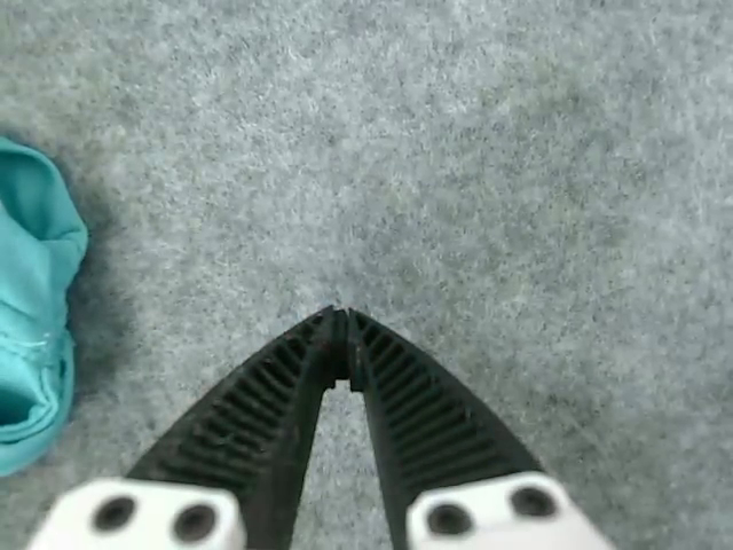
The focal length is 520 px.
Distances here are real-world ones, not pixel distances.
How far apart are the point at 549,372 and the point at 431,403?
0.237 ft

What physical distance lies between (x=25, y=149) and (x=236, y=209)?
5.6 centimetres

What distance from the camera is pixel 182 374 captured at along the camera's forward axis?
0.491ft

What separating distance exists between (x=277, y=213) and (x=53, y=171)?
6.0 centimetres

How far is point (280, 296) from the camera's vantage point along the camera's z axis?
5.94 inches

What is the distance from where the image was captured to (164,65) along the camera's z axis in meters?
0.149

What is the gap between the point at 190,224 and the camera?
149 millimetres

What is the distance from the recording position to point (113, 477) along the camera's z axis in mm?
149

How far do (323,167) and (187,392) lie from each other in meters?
0.076

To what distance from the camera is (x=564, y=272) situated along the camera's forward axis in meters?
0.157

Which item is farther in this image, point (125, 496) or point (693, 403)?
point (693, 403)

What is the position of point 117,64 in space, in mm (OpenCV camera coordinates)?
(-69, -58, 148)

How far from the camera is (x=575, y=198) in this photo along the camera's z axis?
15.6 cm

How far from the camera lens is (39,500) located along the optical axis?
0.148 metres

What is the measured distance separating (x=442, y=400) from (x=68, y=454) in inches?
4.47

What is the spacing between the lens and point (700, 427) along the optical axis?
0.525 feet

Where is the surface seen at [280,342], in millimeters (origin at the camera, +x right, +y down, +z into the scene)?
(-18, 17, 117)

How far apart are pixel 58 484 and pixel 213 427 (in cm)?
8.9

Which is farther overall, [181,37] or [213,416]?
[181,37]

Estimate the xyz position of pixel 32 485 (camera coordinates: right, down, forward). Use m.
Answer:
(-0.093, 0.062, 0.148)

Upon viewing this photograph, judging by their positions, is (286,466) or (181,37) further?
(181,37)
